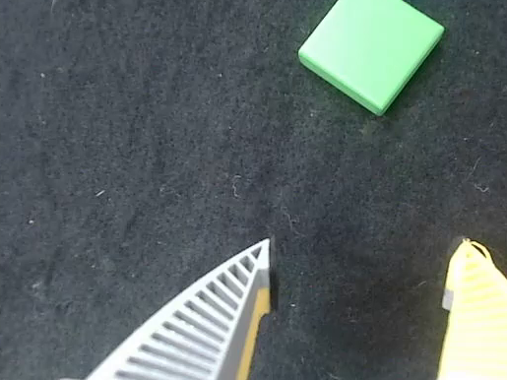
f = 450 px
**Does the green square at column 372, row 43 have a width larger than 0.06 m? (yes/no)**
no

